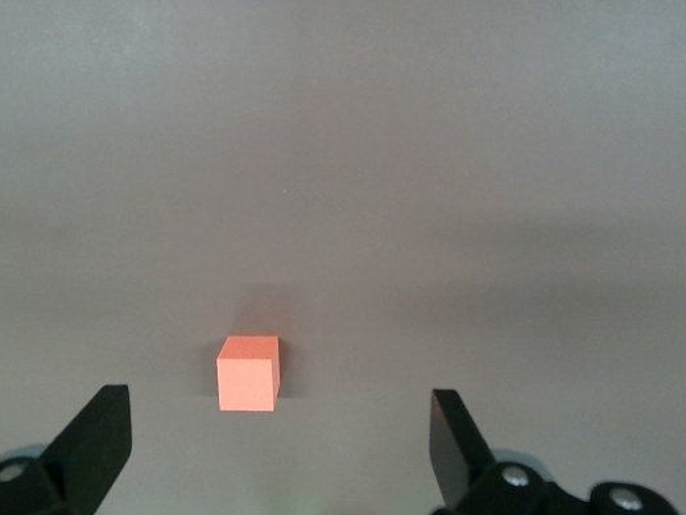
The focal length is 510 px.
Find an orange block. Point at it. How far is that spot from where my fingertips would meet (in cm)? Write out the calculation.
Where the fingertips would meet: at (285, 398), depth ≈ 16.4 cm
Orange block: at (249, 358), depth ≈ 56.0 cm
Ahead = object depth - fingertip depth = 56.0 - 16.4 = 39.6 cm
Right of the fingertips ≈ -6.5 cm
Down from the fingertips ≈ 10.1 cm
Straight-line distance = sqrt(ahead^2 + right^2 + down^2) = sqrt(39.6^2 + (-6.5)^2 + 10.1^2) = 41.4 cm
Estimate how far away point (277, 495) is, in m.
0.656
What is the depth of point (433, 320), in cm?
59.7
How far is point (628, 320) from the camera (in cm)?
58.9
